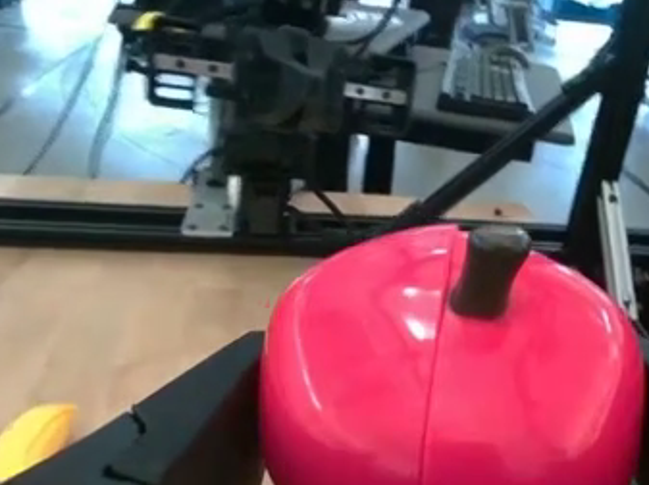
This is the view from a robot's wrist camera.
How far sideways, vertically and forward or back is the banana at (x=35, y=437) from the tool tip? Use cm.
left 22.8, down 17.1, forward 21.4
